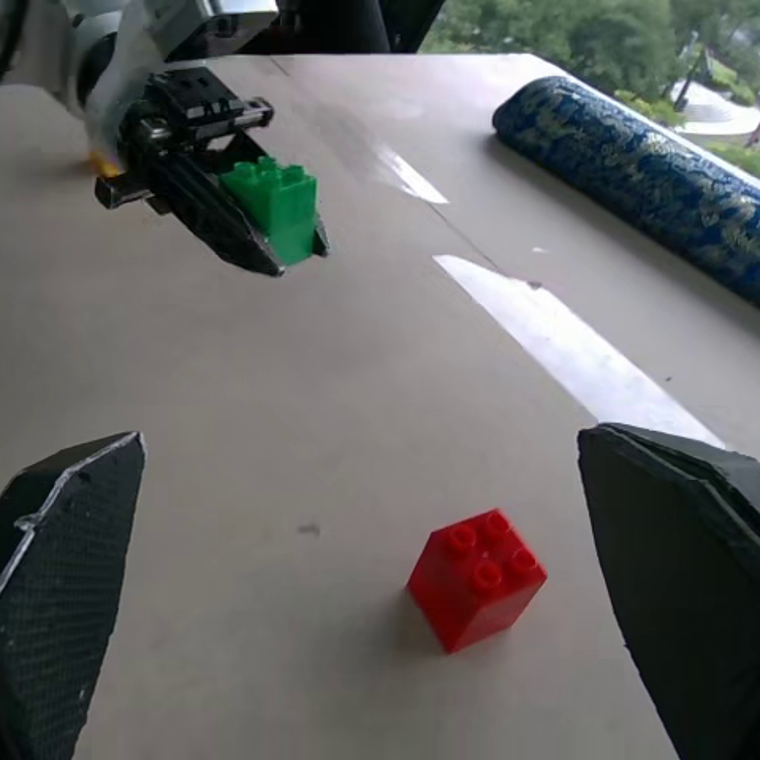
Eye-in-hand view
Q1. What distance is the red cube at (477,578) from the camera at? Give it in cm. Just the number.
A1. 20.8

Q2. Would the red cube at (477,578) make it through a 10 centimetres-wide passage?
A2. yep

